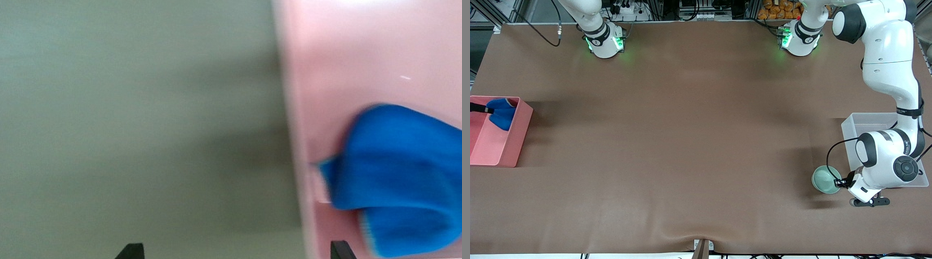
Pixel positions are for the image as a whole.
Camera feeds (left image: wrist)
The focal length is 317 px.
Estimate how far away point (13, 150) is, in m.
0.442
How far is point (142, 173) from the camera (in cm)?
43.0
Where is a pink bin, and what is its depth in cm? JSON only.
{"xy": [388, 57], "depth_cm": 33.8}
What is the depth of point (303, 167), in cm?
30.6
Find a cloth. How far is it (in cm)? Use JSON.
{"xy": [405, 188], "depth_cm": 30.6}
